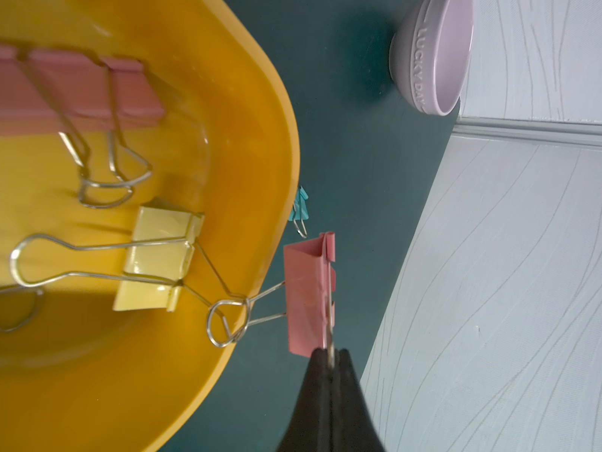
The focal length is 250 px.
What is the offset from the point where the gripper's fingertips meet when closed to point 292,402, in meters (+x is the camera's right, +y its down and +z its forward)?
(-0.019, 0.157, 0.228)

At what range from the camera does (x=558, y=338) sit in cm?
38.4

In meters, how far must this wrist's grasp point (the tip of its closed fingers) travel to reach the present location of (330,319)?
0.016

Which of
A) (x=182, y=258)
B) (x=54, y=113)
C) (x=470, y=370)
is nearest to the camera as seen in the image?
(x=54, y=113)

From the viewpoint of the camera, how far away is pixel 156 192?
0.146 metres

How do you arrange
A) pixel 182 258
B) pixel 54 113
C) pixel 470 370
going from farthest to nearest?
pixel 470 370 → pixel 182 258 → pixel 54 113

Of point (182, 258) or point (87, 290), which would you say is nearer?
point (87, 290)

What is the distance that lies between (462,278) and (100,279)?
21.93 inches

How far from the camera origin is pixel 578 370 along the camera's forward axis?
1.185 ft

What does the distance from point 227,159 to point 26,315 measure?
0.362 feet

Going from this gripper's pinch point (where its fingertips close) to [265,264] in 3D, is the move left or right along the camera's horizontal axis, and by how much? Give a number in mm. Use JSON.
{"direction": "left", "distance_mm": 28}

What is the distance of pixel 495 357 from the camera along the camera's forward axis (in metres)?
0.421

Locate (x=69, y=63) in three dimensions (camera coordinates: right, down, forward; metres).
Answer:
(-0.090, -0.060, 0.108)

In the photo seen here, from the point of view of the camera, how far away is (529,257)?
1.436 feet

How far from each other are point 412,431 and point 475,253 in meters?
0.338

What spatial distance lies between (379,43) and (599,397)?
56.3 centimetres

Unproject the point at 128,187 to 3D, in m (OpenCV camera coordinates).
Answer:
(-0.085, -0.018, 0.135)

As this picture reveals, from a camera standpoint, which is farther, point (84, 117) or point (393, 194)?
point (393, 194)

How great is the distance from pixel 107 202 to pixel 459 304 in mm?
555

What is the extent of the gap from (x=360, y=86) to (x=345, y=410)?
265 mm

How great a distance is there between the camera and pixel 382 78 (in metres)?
0.281

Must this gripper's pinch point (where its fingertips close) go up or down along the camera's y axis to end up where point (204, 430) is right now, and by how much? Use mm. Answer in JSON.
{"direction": "down", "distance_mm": 111}

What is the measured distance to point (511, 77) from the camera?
412mm

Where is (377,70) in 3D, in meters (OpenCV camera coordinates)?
(0.086, -0.160, 0.269)

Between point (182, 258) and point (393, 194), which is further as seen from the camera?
point (393, 194)

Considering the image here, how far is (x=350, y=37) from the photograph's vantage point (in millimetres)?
225

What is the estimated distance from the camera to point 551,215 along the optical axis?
0.440 metres
